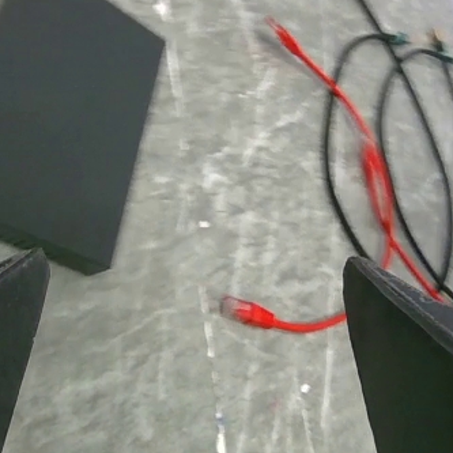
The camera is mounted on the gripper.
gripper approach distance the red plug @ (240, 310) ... 9.2 centimeters
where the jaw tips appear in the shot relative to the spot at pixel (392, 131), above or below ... Below
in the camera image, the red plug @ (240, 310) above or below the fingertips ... Below
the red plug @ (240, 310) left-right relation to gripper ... Right
